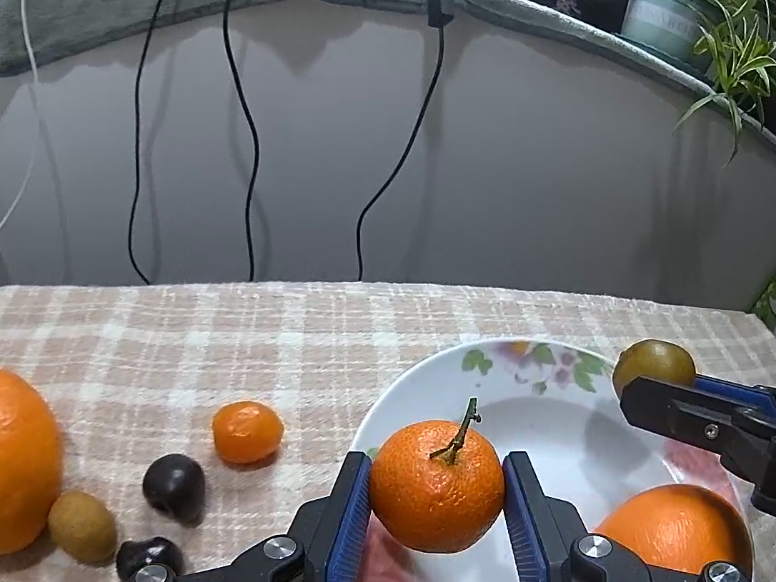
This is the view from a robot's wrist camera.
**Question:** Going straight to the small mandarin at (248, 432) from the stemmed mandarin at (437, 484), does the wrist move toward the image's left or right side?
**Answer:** Left.

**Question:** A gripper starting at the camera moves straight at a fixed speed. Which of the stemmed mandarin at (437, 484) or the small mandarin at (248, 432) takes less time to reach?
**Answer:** The stemmed mandarin.

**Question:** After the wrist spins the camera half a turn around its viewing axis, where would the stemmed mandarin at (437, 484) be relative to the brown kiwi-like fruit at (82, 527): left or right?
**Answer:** Left.

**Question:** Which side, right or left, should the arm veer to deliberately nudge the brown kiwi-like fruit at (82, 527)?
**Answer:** Left.

